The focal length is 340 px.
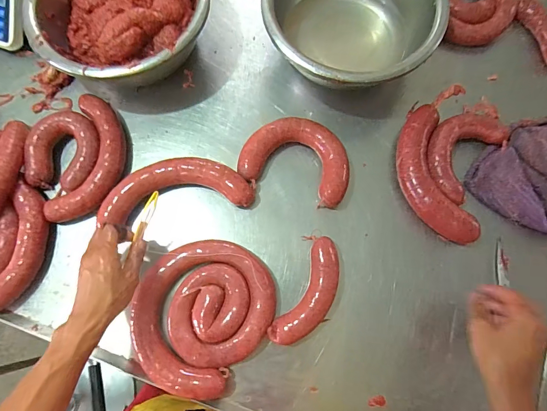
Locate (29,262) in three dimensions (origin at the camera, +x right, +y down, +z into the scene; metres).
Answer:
(-0.372, 0.086, 0.515)

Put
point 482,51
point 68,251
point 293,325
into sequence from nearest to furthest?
1. point 293,325
2. point 68,251
3. point 482,51

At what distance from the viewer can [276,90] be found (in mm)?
618

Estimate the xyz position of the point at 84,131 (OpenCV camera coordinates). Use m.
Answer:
(-0.312, -0.122, 0.558)

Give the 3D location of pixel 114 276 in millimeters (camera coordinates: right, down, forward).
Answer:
(-199, 89, 423)

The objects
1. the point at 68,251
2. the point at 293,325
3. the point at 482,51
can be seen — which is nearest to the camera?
the point at 293,325

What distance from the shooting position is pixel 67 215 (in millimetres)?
534

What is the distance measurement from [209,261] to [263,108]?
0.289 m

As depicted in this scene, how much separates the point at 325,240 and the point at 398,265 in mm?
121

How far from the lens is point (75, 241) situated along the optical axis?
0.556 m

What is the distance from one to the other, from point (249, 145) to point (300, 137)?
0.086m

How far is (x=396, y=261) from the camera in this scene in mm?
531

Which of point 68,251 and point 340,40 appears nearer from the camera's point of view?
point 68,251

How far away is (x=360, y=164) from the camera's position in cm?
58.2

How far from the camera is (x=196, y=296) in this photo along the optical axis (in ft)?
1.640

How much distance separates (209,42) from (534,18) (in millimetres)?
590

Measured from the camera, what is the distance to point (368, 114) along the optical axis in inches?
24.09

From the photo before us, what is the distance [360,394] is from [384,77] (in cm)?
46.4

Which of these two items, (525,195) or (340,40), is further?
(340,40)

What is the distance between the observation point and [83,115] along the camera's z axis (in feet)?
1.846

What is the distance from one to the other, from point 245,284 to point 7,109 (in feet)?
1.737

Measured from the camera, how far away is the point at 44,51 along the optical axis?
509 millimetres

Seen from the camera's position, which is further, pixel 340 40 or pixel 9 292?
pixel 340 40
